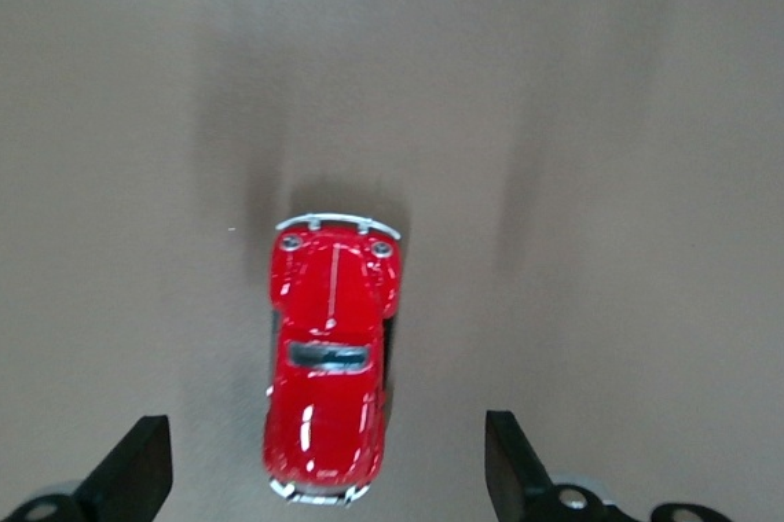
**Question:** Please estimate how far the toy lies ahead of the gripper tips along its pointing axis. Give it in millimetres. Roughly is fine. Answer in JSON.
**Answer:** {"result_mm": 14}

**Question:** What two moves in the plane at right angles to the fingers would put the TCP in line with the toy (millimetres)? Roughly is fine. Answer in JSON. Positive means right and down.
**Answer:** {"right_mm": -2, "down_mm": -17}

